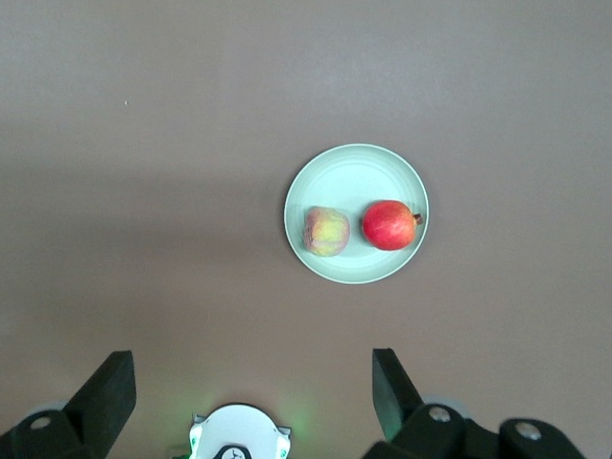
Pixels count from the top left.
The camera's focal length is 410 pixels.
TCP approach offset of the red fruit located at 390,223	41.0 cm.
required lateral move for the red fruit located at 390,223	Right.
